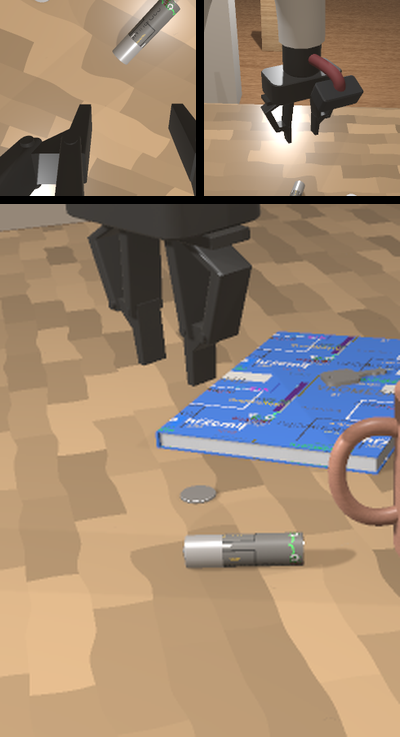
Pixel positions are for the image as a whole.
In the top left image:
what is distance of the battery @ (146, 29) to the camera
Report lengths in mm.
The depth is 185 mm.
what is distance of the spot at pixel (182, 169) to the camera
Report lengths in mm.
The depth is 274 mm.
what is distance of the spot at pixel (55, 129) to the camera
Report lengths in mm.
The depth is 257 mm.
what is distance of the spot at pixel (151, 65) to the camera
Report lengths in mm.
The depth is 217 mm.
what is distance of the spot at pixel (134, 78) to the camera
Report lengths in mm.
The depth is 224 mm.
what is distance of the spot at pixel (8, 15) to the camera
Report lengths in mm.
The depth is 205 mm.
